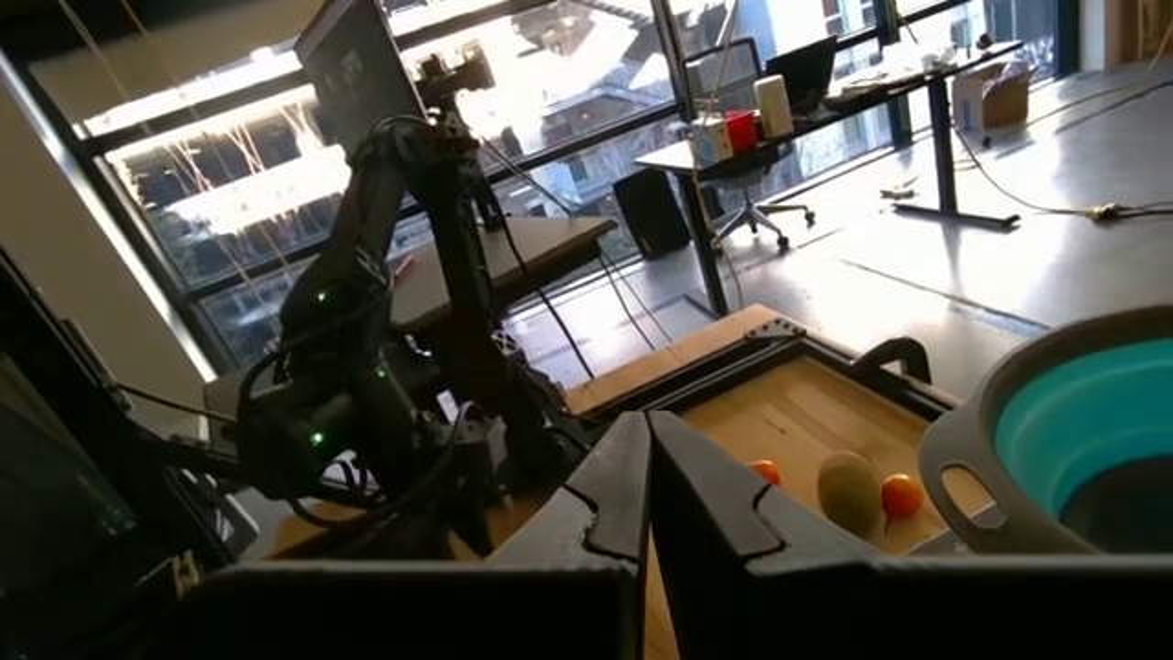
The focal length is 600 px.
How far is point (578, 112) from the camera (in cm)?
372.7
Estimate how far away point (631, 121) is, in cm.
378.4
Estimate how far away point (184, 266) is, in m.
3.375
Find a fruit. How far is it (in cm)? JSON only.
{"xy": [902, 494], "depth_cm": 48.6}
